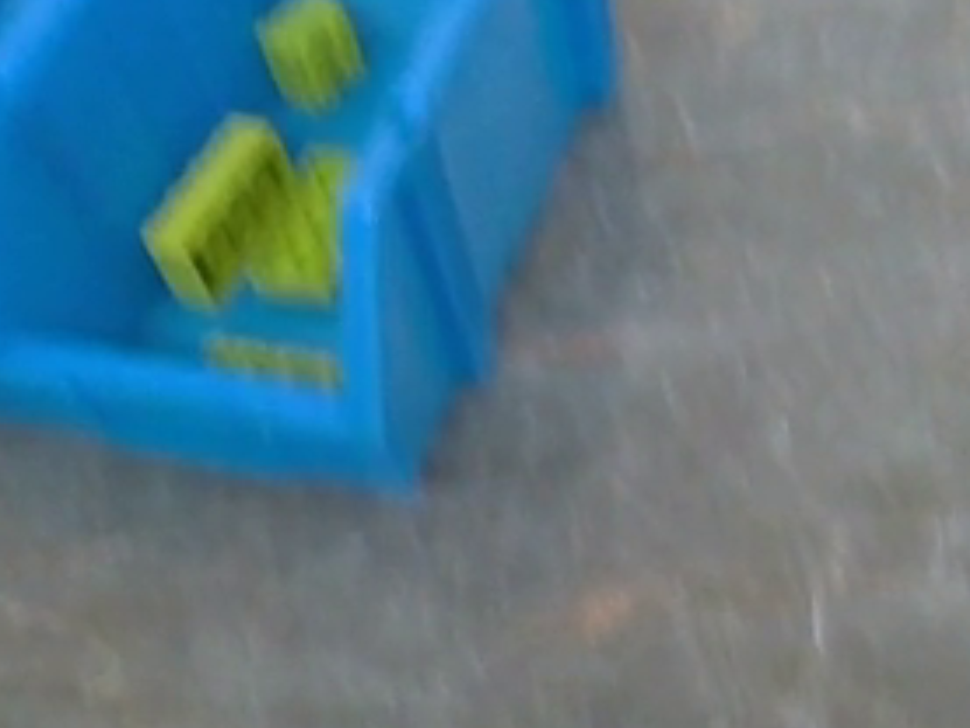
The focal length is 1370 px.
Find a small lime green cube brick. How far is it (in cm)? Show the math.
Location: (313, 54)
Edge pixels: (276, 8), (345, 87)
Size in the image = √((345 - 276)² + (87 - 8)²) = 105 px
Real size ≈ 4.0 cm
Depth = focal length · real size / size in the image = 1370 · 4.0 / 105 = 52.2 cm
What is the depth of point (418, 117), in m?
0.371
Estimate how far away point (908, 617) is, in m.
0.380
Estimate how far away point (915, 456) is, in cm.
40.6
